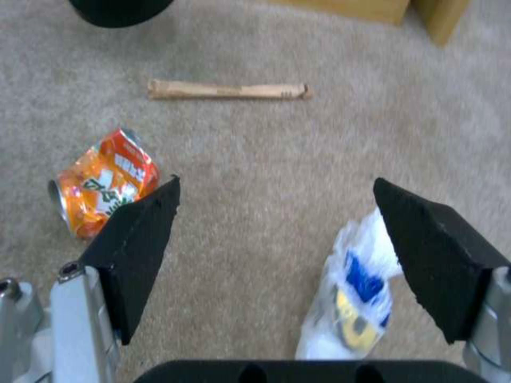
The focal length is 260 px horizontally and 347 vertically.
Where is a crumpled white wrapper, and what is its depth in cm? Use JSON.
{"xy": [351, 297], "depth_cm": 23.9}
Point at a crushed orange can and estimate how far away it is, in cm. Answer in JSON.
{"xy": [103, 181], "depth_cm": 29.5}
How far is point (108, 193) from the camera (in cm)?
28.5
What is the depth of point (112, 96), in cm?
39.9
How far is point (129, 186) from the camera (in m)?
0.29
